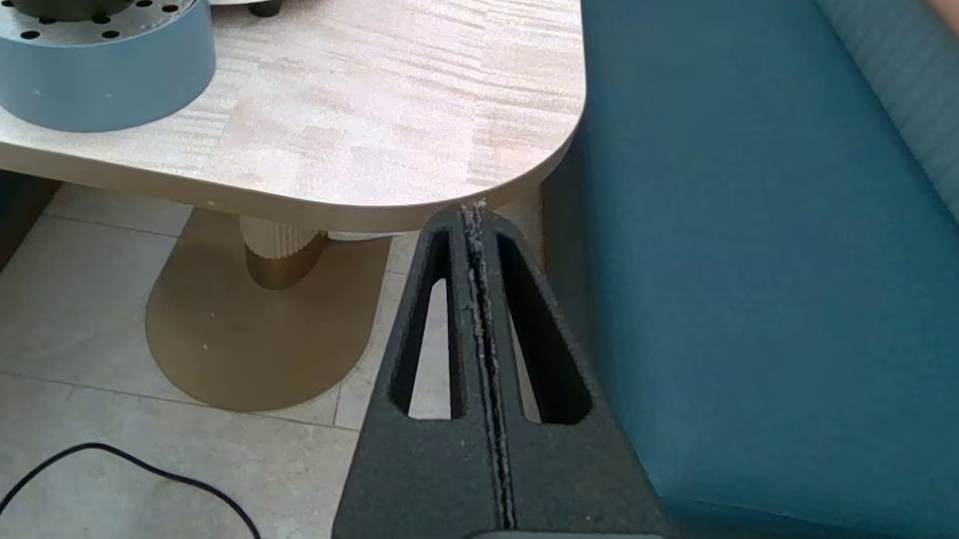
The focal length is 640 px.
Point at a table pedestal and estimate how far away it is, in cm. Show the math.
Location: (254, 345)
Edge pixels: (150, 299), (369, 333)
Size in the image = sqrt((369 - 150)^2 + (333 - 299)^2) = 222 px
Physical size ≈ 36.1 cm
Depth = focal length * physical size / size in the image = 640 * 36.1 / 222 = 104.1 cm
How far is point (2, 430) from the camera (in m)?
0.892
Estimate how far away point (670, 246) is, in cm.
72.2
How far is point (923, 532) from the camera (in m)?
0.561
